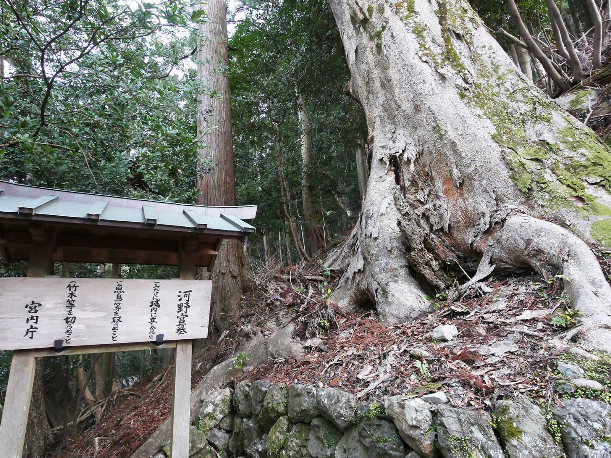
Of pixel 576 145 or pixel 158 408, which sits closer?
pixel 576 145

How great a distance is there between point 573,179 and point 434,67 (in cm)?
204

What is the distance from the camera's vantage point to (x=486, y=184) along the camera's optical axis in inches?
139

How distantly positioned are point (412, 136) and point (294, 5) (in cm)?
561

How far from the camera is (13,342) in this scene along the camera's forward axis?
2260 millimetres

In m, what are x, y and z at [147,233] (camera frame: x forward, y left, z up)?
(2.78, 1.34, -0.04)

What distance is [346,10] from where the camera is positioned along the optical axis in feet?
17.3

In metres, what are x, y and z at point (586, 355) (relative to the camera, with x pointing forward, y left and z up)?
(1.88, -1.62, -0.73)

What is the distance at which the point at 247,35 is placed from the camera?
9.23 metres

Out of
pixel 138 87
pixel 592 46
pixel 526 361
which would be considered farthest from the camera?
pixel 592 46

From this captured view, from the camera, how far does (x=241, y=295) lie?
5.67m

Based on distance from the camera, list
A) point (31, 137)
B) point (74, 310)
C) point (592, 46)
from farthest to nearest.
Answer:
point (592, 46)
point (31, 137)
point (74, 310)

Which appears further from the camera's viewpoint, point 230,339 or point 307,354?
point 230,339

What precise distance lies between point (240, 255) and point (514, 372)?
4.71 m

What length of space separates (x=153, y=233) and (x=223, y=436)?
2.48 meters

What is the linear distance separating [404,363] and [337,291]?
2039mm

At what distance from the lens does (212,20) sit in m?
7.50

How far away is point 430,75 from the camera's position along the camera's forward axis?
4078mm

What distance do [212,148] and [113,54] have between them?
8.15ft

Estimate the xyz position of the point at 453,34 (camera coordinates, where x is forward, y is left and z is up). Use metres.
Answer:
(4.34, -1.96, 2.57)

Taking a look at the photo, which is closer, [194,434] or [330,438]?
[330,438]

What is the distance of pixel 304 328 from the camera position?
3977 millimetres

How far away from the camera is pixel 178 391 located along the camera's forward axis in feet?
8.90
